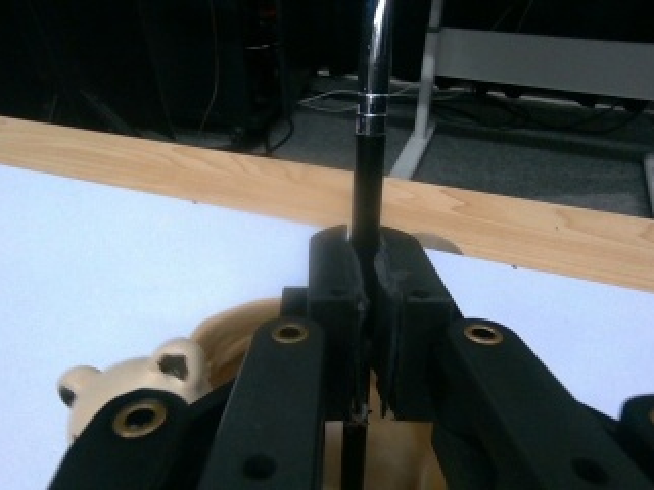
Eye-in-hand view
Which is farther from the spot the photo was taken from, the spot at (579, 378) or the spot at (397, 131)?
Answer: The farther one is the spot at (397, 131).
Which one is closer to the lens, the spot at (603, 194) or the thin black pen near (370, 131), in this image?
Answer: the thin black pen near (370, 131)
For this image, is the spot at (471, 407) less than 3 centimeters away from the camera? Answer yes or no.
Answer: no
